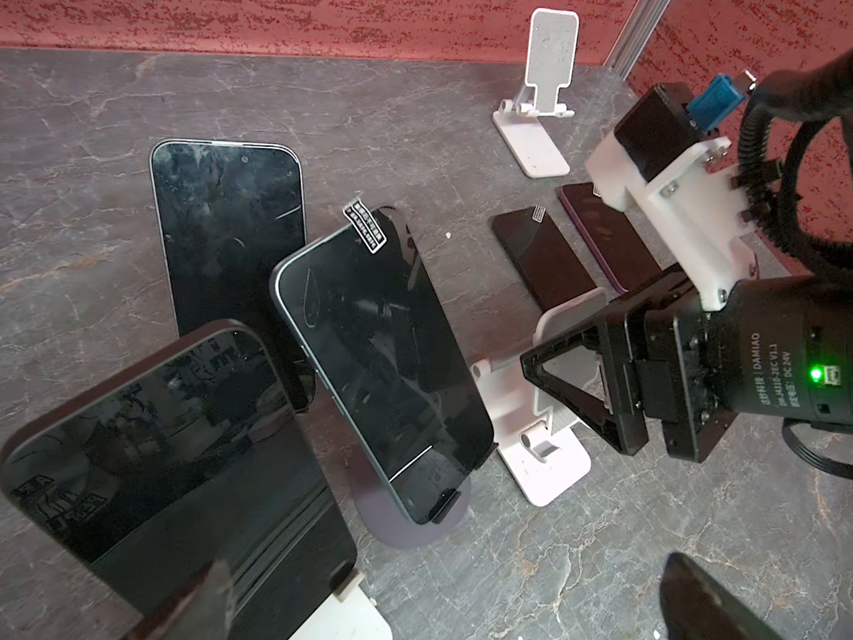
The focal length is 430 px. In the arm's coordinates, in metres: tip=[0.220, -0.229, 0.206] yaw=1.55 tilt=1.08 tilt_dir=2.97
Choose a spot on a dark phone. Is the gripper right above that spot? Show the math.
Dark phone: at (543, 258)
Where the gripper would land: (354, 624)
Error right in the image ≈ 0.161 m
Error up in the image ≈ 0.297 m
Image right, in the arm's axes = (cos(yaw), sin(yaw)) = (cos(1.55), sin(1.55)) = (0.021, 1.000)
Image up, in the arm's axes = (-sin(yaw), cos(yaw)) = (-1.000, 0.021)
Move = error right * image right + error up * image up = 0.161 * (0.021, 1.000) + 0.297 * (-1.000, 0.021) = (-0.294, 0.167) m
Target = tip + move = (0.220, -0.229) + (-0.294, 0.167) = (-0.074, -0.062) m
Length of the move = sqrt((-0.294)^2 + 0.167^2) = 0.338 m
Lined up (within 0.02 m)? 0.338 >= 0.02, so no
